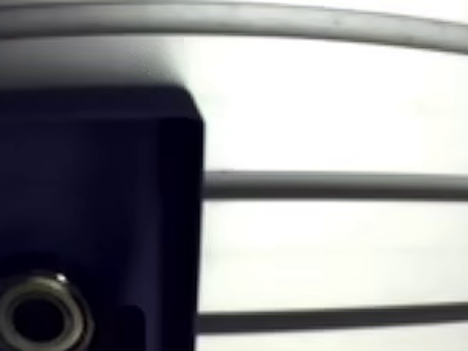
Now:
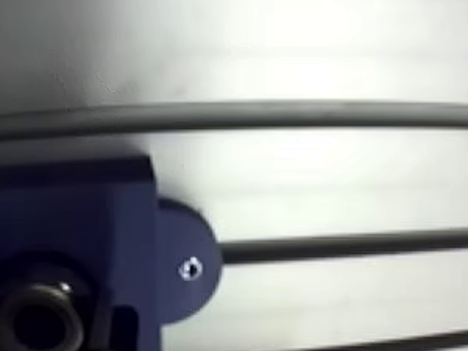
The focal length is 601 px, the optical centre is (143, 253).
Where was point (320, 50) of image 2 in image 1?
out of view
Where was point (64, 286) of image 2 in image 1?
moved
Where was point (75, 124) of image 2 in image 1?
out of view
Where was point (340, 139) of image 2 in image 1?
out of view
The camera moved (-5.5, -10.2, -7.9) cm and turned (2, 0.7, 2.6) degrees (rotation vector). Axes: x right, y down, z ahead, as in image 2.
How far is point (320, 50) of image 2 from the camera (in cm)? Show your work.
Same point in image 1: out of view, so can't triangulate
Depth ~ 18.1 cm
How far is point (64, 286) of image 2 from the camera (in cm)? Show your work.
Same point in image 1: it moved, so can't triangulate
Depth ~ 17.5 cm
